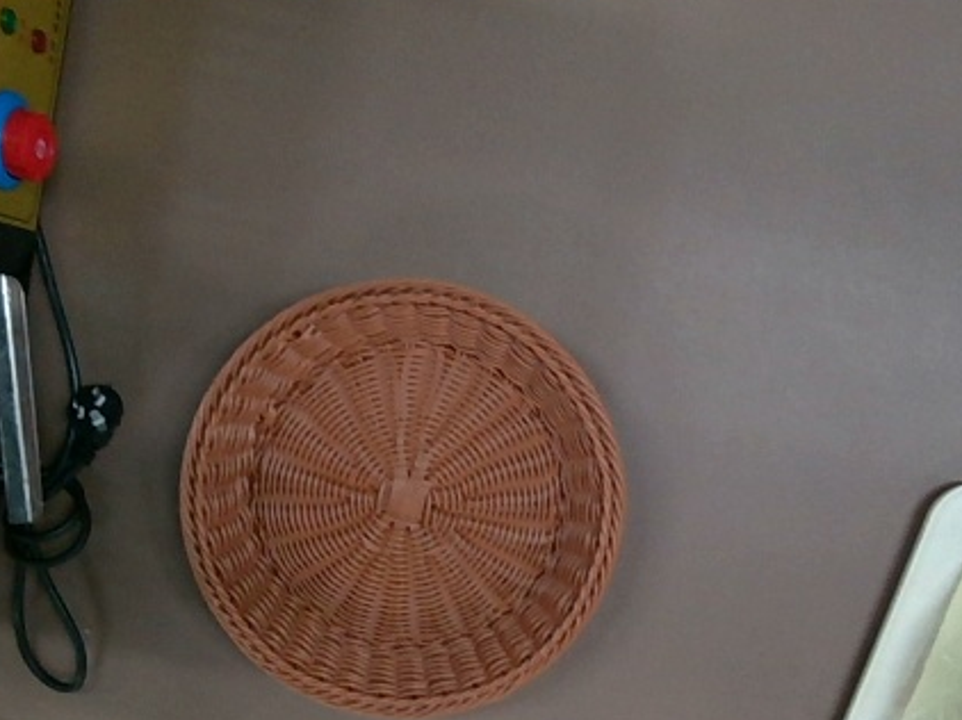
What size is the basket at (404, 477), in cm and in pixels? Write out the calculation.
Physical size ≈ 29.2 cm
Edge pixels: (204, 398), (600, 596)
Size in pixels = √((600 - 204)² + (596 - 398)²) = 443 px
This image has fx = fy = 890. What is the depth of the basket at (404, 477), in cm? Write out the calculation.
Depth = focal length · physical size / size in pixels = 890 · 29.2 / 443 = 58.7 cm
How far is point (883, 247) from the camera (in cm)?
60.9
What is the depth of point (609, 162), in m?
0.603
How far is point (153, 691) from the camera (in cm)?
66.4
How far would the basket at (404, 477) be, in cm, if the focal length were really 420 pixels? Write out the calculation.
Depth = focal length · physical size / size in pixels = 420 · 29.2 / 443 = 27.7 cm
